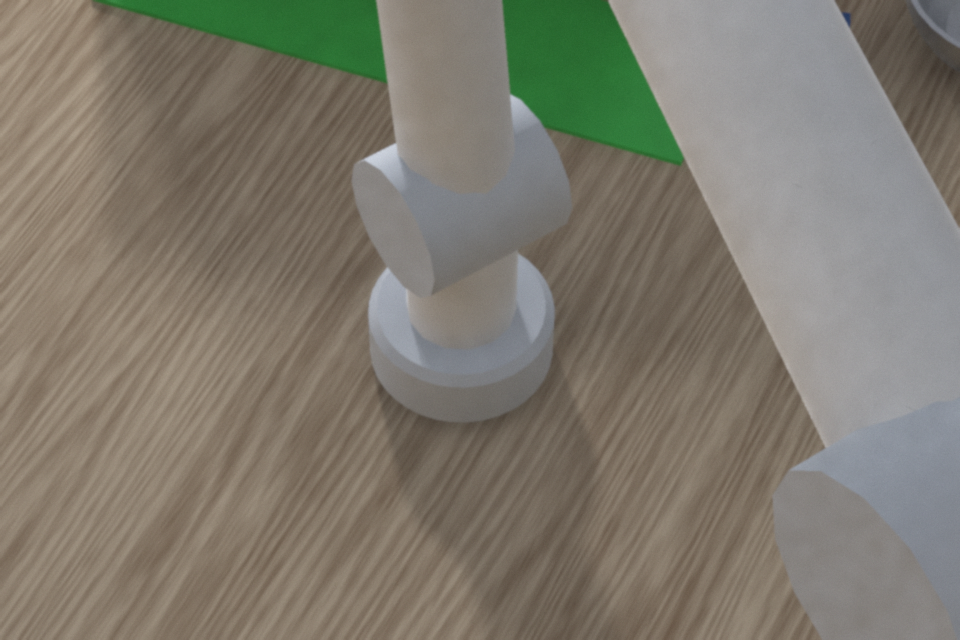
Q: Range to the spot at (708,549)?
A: 39 inches
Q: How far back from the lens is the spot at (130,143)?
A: 44 inches
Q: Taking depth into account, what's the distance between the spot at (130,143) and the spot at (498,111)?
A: 11 inches
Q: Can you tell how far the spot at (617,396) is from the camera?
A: 41 inches
